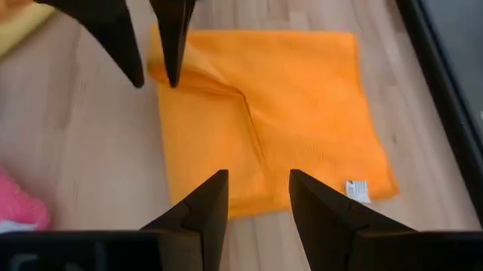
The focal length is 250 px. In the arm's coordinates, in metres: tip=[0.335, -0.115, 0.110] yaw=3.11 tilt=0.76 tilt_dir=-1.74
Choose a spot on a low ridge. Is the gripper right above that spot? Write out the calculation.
Low ridge: at (219, 86)
Where the gripper would land: (236, 207)
Offset right in the image ≈ -0.020 m
Offset up in the image ≈ 0.109 m
Image right, in the arm's axes = (cos(yaw), sin(yaw)) = (cos(3.11), sin(3.11)) = (-1.000, 0.032)
Image up, in the arm's axes = (-sin(yaw), cos(yaw)) = (-0.032, -1.000)
Move = offset right × image right + offset up × image up = -0.020 × (-1.000, 0.032) + 0.109 × (-0.032, -1.000) = (0.017, -0.110) m
Goal = tip + move = (0.335, -0.115) + (0.017, -0.110) = (0.352, -0.225) m
Length of the move = √(0.017² + (-0.110)²) = 0.111 m
Lined up (within 0.02 m)? 0.111 ≥ 0.02, so no
